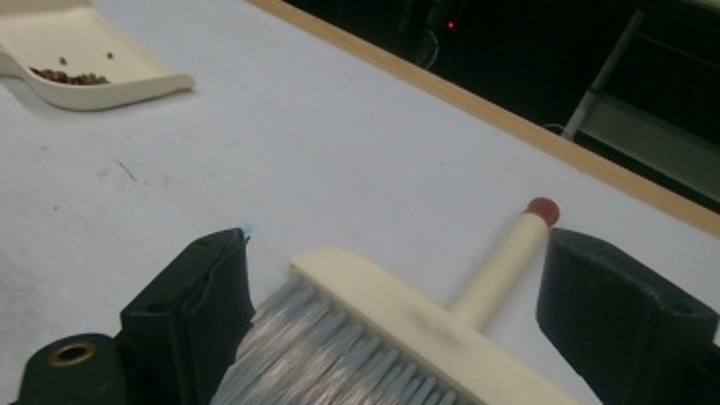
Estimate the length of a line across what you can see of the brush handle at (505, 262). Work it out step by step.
Actual size ≈ 2.0 cm
Opposite edges: (491, 252), (521, 274)
Size in pixels = sqrt((521 - 491)^2 + (274 - 252)^2) = 37 px
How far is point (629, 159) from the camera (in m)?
1.494
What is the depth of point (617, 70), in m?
1.377
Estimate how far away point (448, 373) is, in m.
0.182
